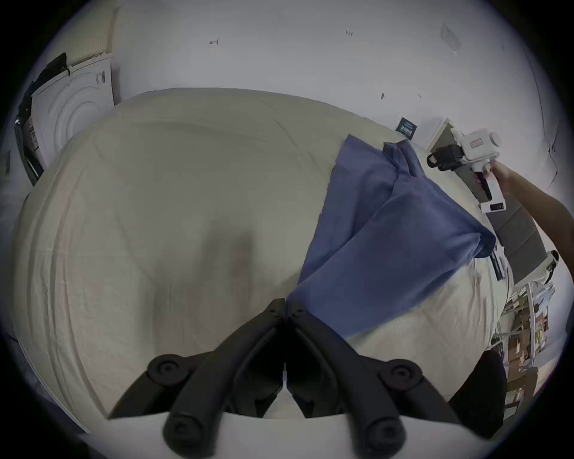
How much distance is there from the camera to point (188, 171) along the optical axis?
0.608ft

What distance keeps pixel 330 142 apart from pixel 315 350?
0.371m

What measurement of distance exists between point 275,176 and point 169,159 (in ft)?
0.521

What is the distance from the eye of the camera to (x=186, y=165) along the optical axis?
19.1 cm

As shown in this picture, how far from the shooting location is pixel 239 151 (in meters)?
0.231

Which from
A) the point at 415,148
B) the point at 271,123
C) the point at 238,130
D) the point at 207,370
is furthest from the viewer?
the point at 415,148

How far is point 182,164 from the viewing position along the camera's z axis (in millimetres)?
192

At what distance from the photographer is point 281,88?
686 mm

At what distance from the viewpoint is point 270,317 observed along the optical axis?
0.086 metres

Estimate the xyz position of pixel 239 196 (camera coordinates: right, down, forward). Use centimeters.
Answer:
(-5.4, -3.9, 18.4)

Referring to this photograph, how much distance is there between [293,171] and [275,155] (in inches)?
1.79

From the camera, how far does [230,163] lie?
210 mm

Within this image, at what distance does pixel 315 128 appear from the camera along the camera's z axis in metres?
0.367

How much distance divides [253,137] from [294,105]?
37.9cm

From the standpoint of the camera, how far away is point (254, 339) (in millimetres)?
67

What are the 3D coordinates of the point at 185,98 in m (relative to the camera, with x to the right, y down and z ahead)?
(-0.363, -0.469, 0.408)

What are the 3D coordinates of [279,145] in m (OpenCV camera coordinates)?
(-0.013, -0.145, 0.266)

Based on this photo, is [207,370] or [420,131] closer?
[207,370]

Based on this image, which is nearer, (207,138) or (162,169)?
(162,169)

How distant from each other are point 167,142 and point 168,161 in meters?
0.067

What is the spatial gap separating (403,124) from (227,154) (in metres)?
1.259

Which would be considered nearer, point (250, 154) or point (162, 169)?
point (162, 169)

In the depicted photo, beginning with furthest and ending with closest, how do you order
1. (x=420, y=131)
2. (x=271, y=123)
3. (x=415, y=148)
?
(x=420, y=131) → (x=415, y=148) → (x=271, y=123)
